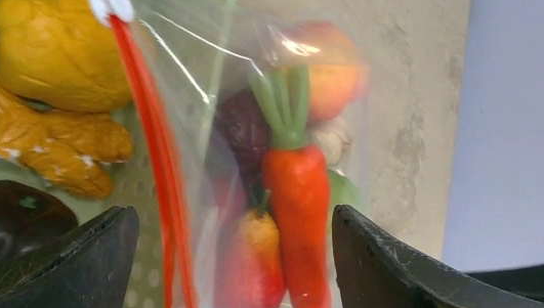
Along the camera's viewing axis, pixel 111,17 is 17.5 cm out.
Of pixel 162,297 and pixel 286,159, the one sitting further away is pixel 286,159.
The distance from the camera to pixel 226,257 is 25.8 cm.
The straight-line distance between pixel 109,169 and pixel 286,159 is 11.0 cm.
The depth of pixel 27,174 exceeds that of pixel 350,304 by 11.4 cm.
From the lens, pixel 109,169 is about 27.1 cm away.
